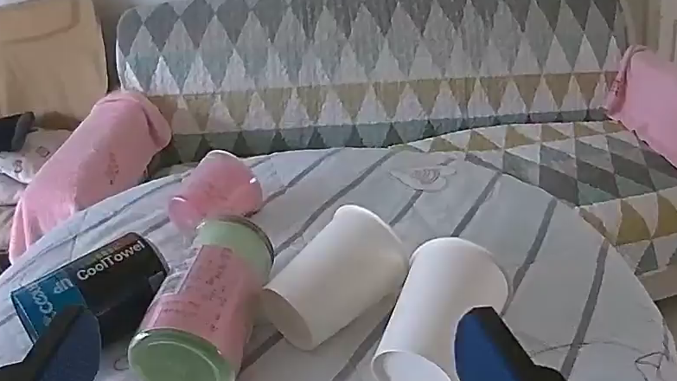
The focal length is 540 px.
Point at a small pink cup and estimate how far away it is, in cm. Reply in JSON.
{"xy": [220, 188], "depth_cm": 47.9}
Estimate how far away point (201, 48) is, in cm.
144.7
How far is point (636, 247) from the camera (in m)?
0.965
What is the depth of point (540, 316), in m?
0.331
